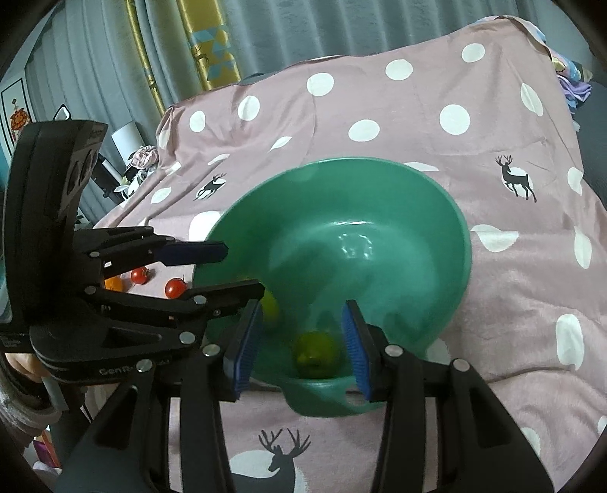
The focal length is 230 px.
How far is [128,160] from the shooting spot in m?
0.727

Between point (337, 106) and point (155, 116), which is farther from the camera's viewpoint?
point (155, 116)

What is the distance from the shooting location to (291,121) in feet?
1.698

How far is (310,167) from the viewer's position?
0.230 metres

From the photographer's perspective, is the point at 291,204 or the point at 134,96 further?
the point at 134,96

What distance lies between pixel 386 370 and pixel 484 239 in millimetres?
220

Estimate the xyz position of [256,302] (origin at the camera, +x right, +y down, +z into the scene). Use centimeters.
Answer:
(-2.4, 2.7, 11.2)

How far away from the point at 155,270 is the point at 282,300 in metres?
0.232

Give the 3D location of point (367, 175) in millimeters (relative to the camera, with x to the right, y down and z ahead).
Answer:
(61, -71, 214)

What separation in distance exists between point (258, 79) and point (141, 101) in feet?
3.208

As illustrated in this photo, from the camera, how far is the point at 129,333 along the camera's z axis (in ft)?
0.233

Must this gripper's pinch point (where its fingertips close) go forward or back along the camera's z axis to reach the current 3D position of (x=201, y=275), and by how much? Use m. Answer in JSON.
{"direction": "forward", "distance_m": 0.039}

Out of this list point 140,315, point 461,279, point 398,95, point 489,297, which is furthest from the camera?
point 398,95

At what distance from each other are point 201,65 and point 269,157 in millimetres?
783

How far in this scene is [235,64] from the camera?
2.622 feet

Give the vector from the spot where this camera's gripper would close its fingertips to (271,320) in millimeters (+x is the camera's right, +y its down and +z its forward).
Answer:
(-29, 23, 54)

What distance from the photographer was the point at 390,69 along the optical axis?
39.6cm

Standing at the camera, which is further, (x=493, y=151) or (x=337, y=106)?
(x=337, y=106)

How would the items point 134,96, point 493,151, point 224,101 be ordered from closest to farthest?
point 493,151 → point 224,101 → point 134,96

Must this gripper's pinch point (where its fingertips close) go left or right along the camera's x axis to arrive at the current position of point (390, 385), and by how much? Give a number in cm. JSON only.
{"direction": "right", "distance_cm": 2.6}

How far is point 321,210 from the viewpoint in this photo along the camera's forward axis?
0.250m

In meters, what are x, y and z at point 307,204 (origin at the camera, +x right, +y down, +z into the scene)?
(0.003, -0.047, 0.247)

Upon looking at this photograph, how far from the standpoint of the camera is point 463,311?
0.165 meters

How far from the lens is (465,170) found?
0.307 metres

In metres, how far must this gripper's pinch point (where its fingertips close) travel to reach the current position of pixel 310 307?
0.078

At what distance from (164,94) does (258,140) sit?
0.782 m

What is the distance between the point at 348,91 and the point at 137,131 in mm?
1207
